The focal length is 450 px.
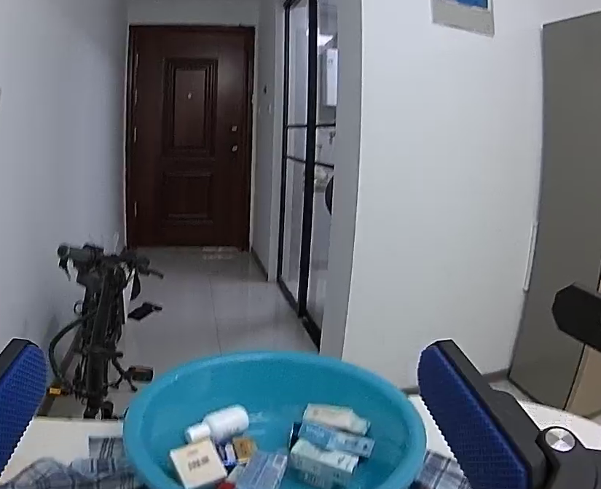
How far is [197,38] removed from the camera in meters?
3.771

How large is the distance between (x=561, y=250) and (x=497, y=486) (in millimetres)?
2014

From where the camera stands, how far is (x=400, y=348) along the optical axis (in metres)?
1.911

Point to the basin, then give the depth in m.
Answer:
(401, 457), 0.448 m

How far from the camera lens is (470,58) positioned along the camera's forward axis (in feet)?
5.426

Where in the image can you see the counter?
[598,437]

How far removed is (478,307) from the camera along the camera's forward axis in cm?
195.2

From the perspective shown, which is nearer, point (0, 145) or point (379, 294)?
point (0, 145)

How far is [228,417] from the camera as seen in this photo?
1.887ft

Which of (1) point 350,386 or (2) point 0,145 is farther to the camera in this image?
(2) point 0,145

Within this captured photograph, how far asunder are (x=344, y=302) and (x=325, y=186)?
954 millimetres

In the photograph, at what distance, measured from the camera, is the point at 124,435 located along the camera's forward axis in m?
0.424

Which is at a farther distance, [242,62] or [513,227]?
[242,62]

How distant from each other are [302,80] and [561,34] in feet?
5.540

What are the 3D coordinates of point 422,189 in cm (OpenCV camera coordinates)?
(49.4, -21.4, 174.1)

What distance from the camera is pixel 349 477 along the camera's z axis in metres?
0.470

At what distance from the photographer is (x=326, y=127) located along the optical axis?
2514 mm

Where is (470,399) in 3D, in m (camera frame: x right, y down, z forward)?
(0.038, 0.034, 0.089)

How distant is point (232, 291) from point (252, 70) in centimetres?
208.8
